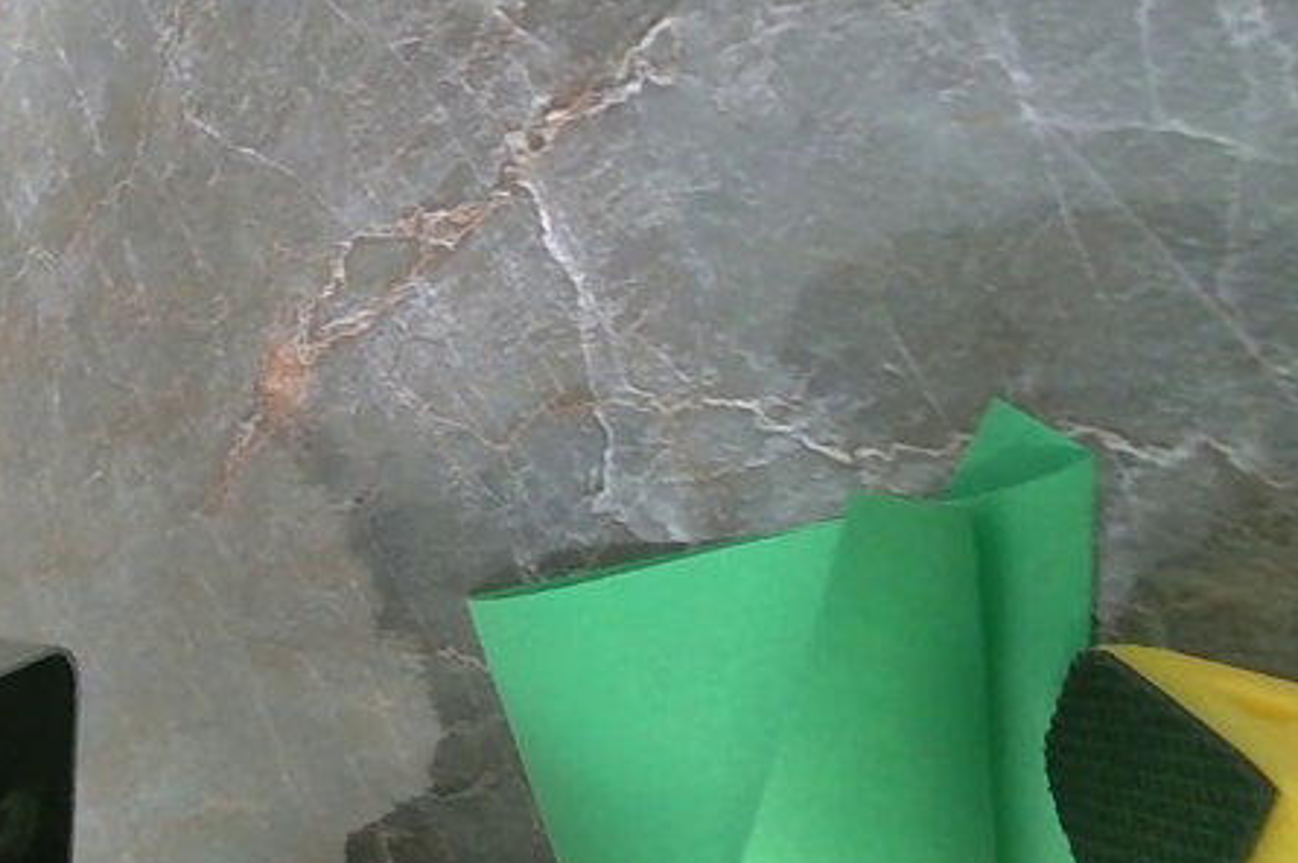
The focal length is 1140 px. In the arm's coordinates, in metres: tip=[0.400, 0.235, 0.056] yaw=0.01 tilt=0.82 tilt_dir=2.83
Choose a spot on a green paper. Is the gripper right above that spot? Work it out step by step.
Green paper: at (765, 683)
Spot straight below the gripper: (749, 550)
Error right in the picture ≈ 0.004 m
Error up in the picture ≈ -0.014 m
Picture right, in the arm's axes = (cos(yaw), sin(yaw)) = (cos(0.01), sin(0.01)) = (1.000, 0.010)
Picture up, in the arm's axes = (-sin(yaw), cos(yaw)) = (-0.010, 1.000)
Move = error right × picture right + error up × picture up = 0.004 × (1.000, 0.010) + (-0.014) × (-0.010, 1.000) = (0.004, -0.014) m
New position = tip + move = (0.400, 0.235) + (0.004, -0.014) = (0.404, 0.221) m
Length of the move = √(0.004² + (-0.014)²) = 0.015 m
Lined up (within 0.02 m)? 0.015 < 0.02, so yes
